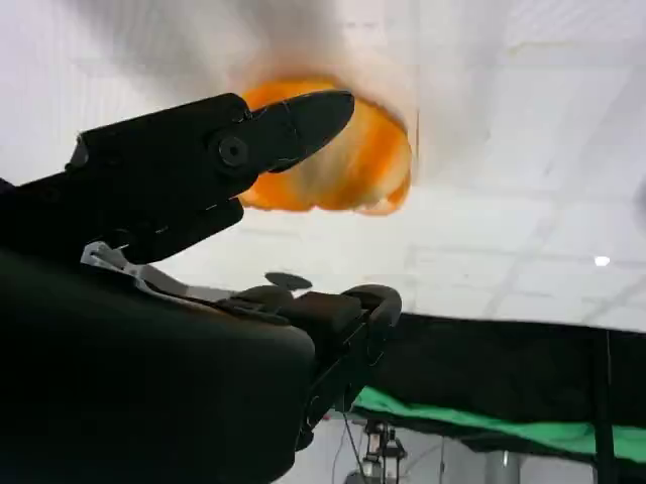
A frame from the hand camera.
Please tell me whether pixel (447, 263) or pixel (415, 73) is farther from the camera.
Answer: pixel (447, 263)
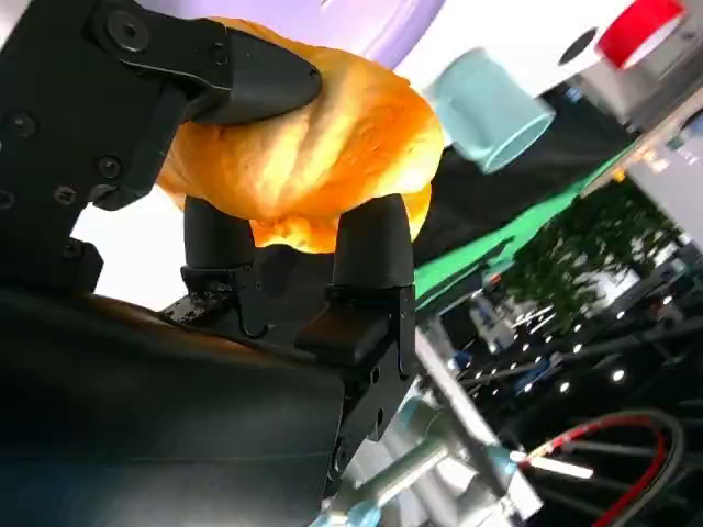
Please tell me whether pixel (589, 461) or pixel (647, 21) is farther from the camera.
Answer: pixel (589, 461)
